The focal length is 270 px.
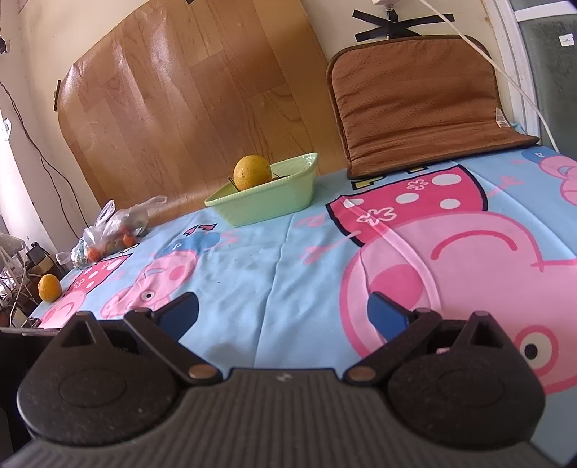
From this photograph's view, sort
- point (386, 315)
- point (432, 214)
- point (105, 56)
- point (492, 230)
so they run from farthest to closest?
point (105, 56) > point (432, 214) > point (492, 230) > point (386, 315)

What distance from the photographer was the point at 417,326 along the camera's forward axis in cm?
7.7

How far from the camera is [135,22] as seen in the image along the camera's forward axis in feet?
1.409

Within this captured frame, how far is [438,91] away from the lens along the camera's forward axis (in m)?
0.415

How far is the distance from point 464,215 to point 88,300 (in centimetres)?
54.3

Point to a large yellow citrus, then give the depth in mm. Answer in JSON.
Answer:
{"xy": [252, 172], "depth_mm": 411}

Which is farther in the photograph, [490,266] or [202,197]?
[202,197]

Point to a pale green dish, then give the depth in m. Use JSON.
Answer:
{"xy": [267, 207], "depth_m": 0.374}

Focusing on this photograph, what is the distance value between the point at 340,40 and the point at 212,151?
0.371 metres

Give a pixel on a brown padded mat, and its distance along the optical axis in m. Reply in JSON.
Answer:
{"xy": [422, 104], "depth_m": 0.438}

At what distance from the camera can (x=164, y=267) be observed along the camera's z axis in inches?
14.50

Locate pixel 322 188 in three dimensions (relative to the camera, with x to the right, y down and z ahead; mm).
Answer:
(68, -69, 433)

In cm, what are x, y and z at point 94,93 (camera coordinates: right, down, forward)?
(-50.9, -37.4, 52.9)

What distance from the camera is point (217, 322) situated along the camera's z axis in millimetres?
219

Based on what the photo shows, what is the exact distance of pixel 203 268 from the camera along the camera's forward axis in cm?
32.1

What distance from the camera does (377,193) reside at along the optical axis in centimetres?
33.5

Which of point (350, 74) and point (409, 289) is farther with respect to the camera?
point (350, 74)

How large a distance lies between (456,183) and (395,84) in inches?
10.70

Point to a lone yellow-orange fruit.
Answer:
(49, 287)

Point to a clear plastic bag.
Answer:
(114, 234)

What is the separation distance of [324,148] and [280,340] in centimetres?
45.1

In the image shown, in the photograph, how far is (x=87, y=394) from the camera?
0.129ft
